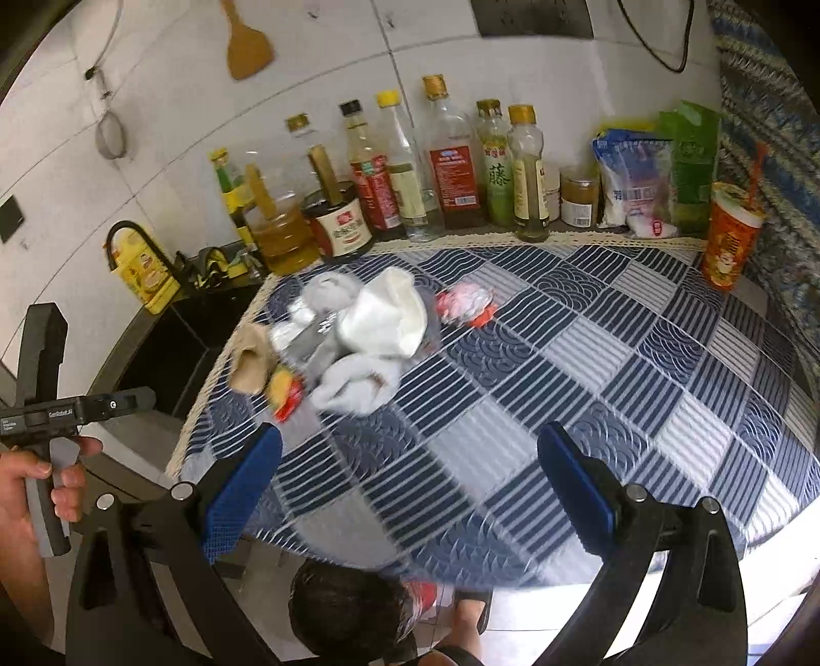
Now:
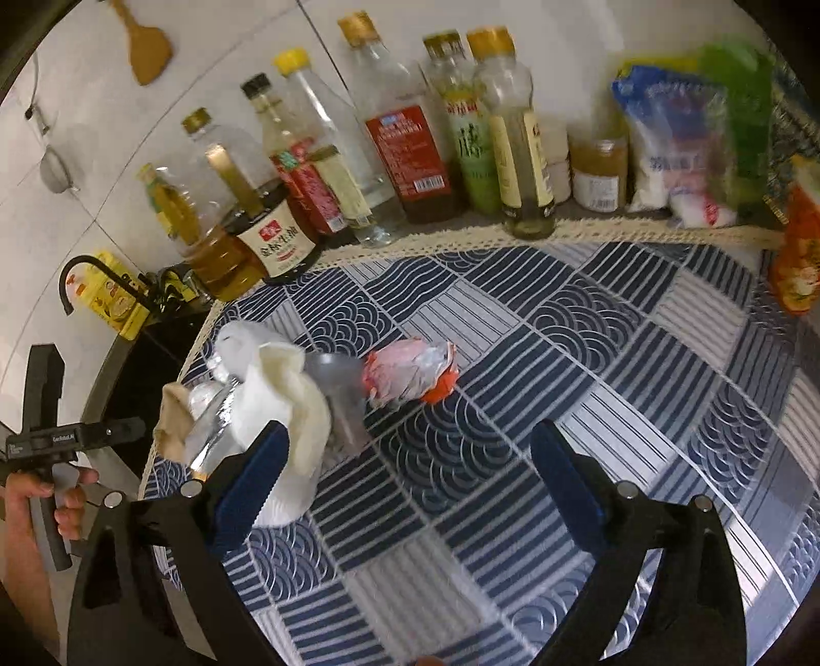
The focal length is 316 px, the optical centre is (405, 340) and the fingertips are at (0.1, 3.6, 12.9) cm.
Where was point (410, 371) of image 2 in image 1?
[470, 299]
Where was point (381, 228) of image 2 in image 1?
[422, 230]
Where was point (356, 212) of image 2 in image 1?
[414, 213]
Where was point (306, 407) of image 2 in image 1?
[418, 309]
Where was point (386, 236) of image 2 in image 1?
[426, 236]
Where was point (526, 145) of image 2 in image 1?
[535, 180]
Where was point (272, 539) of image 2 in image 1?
[357, 428]
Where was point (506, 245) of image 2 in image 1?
[516, 244]
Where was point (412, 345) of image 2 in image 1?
[470, 285]
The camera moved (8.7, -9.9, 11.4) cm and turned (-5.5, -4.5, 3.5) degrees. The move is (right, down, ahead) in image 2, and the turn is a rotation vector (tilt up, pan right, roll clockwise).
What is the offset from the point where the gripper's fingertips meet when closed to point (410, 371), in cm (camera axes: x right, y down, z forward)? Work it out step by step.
In image 1: (470, 299)
Lens distortion: small
Without the rotation = (470, 299) rotated by (5.5, 4.5, -3.5) degrees = (494, 262)
Disparity in y = 262 − 371 = -109 px
Pixels from centre = 262 − 340 = -78 px
Depth = (focal length × move down − pixels from centre × move ahead) / disparity = (316 × (-9.9) − (-78) × 11.4) / (-109) = (-3128.4 − (-889.2)) / (-109) = -2239.2 / (-109) = 20.5 cm
Right of the camera = (x − centre x) × depth / focal length = (410 − 405) × 20.5 / 316 = 0.3 cm
Down from the camera = (y − centre y) × depth / focal length = (371 − 340) × 20.5 / 316 = 2.0 cm
From the fingertips = (right, down, depth) − fingertips = (0.3, 2.0, 20.5) − (0.1, 3.6, 12.9) = (0.2, -1.6, 7.6) cm
Would the fingertips close on that exact spot? no
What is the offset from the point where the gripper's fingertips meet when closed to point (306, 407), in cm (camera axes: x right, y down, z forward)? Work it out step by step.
In image 1: (418, 309)
Lens distortion: small
Without the rotation = (418, 309) rotated by (5.5, 4.5, -3.5) degrees = (440, 276)
Disparity in x = 440 − 306 = 134 px
Pixels from centre = 440 − 405 = 35 px
Depth = (focal length × move right − pixels from centre × move ahead) / disparity = (316 × 8.7 − 35 × 11.4) / 134 = (2749.2 − 399) / 134 = 2350.2 / 134 = 17.5 cm
Right of the camera ≈ -5.8 cm
Down from the camera ≈ 3.9 cm
From the fingertips = (right, down, depth) − fingertips = (-5.8, 3.9, 17.5) − (0.1, 3.6, 12.9) = (-5.9, 0.3, 4.6) cm
Would the fingertips close on that exact spot? no
